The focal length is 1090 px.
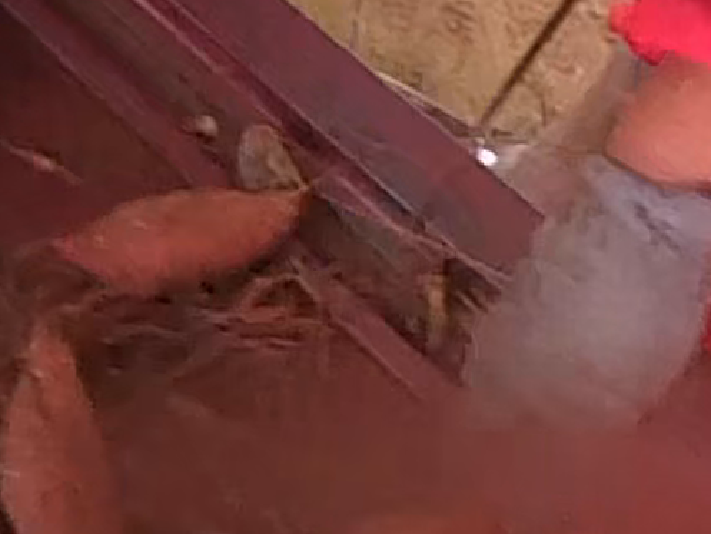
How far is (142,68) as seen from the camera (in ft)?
2.065

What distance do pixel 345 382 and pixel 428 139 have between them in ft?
0.445

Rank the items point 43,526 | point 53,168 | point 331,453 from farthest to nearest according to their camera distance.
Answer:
point 53,168 → point 331,453 → point 43,526

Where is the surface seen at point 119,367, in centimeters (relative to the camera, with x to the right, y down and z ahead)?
(-11.9, 5.1, 54.5)

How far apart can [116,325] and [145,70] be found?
0.161 metres

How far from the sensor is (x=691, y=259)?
358 mm

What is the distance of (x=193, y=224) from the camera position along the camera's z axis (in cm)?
55.1

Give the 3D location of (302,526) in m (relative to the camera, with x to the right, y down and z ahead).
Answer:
(-0.026, 0.127, 0.536)

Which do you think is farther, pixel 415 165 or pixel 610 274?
pixel 415 165

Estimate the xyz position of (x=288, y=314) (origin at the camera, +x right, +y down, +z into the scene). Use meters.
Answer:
(-0.035, 0.025, 0.571)

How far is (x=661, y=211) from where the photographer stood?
0.358 metres

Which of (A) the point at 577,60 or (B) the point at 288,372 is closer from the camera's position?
(B) the point at 288,372

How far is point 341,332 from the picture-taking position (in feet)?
1.859

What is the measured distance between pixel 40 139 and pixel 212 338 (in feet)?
0.526

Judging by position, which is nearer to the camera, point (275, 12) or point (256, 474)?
point (256, 474)

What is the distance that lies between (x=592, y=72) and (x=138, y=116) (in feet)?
3.215

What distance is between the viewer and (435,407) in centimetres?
54.7

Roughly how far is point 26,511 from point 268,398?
12.9 cm

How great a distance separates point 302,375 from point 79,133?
0.643 feet

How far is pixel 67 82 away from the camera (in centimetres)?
62.8

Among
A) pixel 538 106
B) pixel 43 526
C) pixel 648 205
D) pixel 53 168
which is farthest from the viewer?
pixel 538 106

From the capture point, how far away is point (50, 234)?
0.587m

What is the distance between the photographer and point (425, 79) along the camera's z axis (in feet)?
4.863
